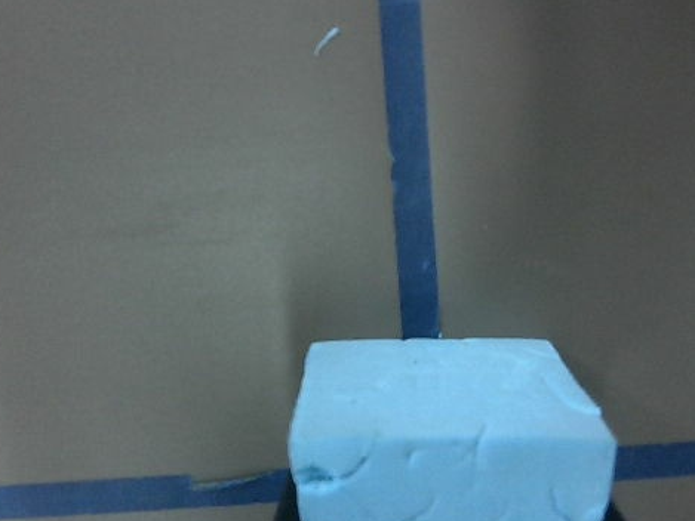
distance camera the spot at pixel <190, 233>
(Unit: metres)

0.177 m

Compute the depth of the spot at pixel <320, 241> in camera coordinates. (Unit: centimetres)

17.5 cm

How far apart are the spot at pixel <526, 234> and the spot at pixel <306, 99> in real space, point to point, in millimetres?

65 mm

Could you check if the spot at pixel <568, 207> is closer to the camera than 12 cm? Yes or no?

No

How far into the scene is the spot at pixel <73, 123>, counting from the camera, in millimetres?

174 mm

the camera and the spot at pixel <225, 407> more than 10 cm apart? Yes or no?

Yes

